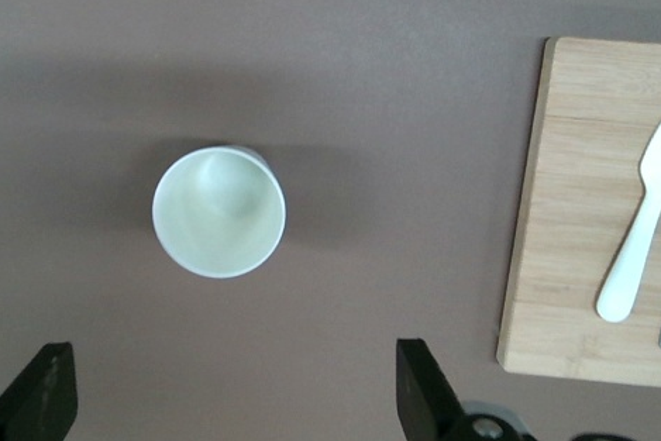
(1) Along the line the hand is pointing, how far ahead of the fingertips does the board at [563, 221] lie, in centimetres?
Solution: 20.2 cm
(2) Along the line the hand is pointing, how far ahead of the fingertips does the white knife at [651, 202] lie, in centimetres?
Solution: 19.5 cm
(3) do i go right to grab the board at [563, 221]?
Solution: yes
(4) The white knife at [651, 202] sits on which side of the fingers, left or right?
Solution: right
